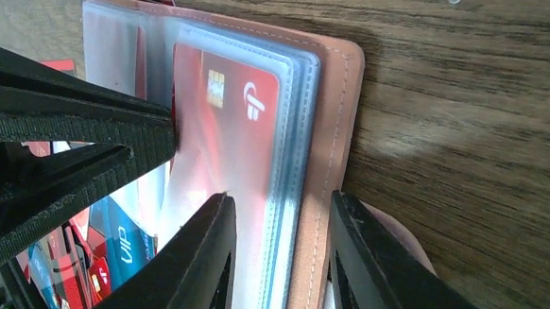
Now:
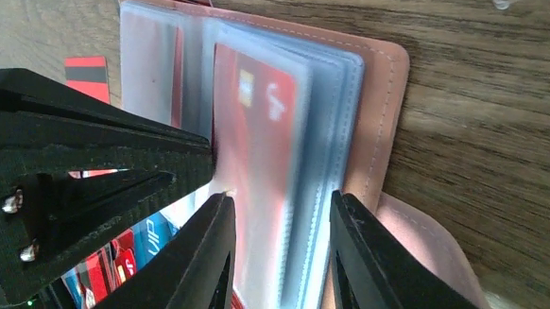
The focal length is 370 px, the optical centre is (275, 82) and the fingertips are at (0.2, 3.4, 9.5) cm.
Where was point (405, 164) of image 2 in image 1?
[366, 164]
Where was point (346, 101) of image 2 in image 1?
[303, 101]
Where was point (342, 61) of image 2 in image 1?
[299, 61]
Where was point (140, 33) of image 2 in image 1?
[102, 34]
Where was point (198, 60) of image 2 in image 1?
[162, 61]
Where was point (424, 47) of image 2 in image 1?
[381, 44]
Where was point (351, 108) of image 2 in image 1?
[307, 109]
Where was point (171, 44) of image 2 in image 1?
[133, 45]
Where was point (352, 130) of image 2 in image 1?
[311, 132]
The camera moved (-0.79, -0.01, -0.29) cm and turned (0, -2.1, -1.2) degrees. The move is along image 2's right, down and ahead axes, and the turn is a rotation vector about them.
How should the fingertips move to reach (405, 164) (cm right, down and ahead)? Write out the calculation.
Same point in image 1: (366, 164)
Lens distortion: small
Corrected for the turn = (366, 164) rotated by (0, 2.1, 1.2) degrees = (379, 167)
Shift in x = 379 - 405 = -26 px
Pixels from centre = 379 - 275 = 104 px
Depth = (focal length * move right - pixels from centre * move ahead) / shift = (370 * (-0.79) - 104 * (-0.29)) / (-26) = (-292.3 - (-30.16)) / (-26) = -262.14 / (-26) = 10.1 cm
Right of the camera = (x - centre x) * depth / focal length = (405 - 275) * 10.1 / 370 = 3.5 cm
Down from the camera = (y - centre y) * depth / focal length = (164 - 82) * 10.1 / 370 = 2.2 cm
Offset = (right, down, depth) - fingertips = (3.5, 2.2, 10.1) - (0.2, 3.4, 9.5) = (3.3, -1.2, 0.6) cm
If I closed now, would that point be between the fingertips? maybe
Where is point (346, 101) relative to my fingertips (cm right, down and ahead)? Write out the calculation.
Same point in image 1: (303, 101)
Lens distortion: small
Corrected for the turn = (303, 101) rotated by (0, 2.1, 1.2) degrees = (316, 102)
Shift in x = 316 - 346 = -30 px
Pixels from centre = 316 - 275 = 41 px
Depth = (focal length * move right - pixels from centre * move ahead) / shift = (370 * (-0.79) - 41 * (-0.29)) / (-30) = (-292.3 - (-11.89)) / (-30) = -280.41 / (-30) = 9.3 cm
Right of the camera = (x - centre x) * depth / focal length = (346 - 275) * 9.3 / 370 = 1.8 cm
Down from the camera = (y - centre y) * depth / focal length = (101 - 82) * 9.3 / 370 = 0.5 cm
Offset = (right, down, depth) - fingertips = (1.8, 0.5, 9.3) - (0.2, 3.4, 9.5) = (1.6, -2.9, -0.2) cm
If I closed now, would that point be between the fingertips? no
